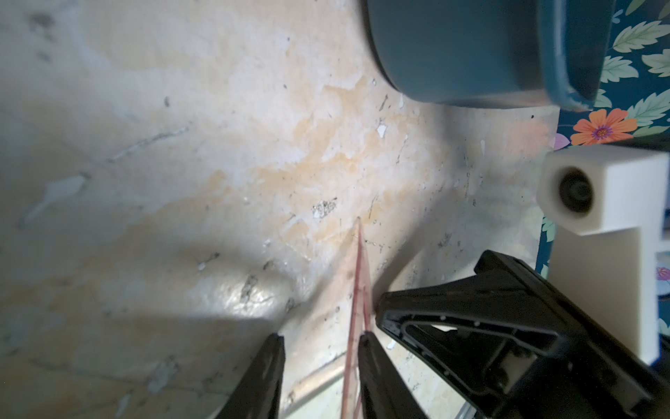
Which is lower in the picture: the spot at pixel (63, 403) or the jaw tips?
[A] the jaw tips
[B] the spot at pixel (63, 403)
[B] the spot at pixel (63, 403)
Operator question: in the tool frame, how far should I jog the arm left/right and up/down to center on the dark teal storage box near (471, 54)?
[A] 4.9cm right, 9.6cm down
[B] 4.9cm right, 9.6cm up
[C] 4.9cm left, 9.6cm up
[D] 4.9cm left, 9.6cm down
[B] 4.9cm right, 9.6cm up
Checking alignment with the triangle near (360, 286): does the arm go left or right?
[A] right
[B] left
[A] right
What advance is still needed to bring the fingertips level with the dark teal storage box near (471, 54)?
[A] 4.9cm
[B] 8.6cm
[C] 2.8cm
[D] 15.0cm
[C] 2.8cm
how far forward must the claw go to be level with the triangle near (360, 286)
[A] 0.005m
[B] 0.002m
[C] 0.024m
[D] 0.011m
[C] 0.024m
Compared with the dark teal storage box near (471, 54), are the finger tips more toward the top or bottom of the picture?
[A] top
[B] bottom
[B] bottom
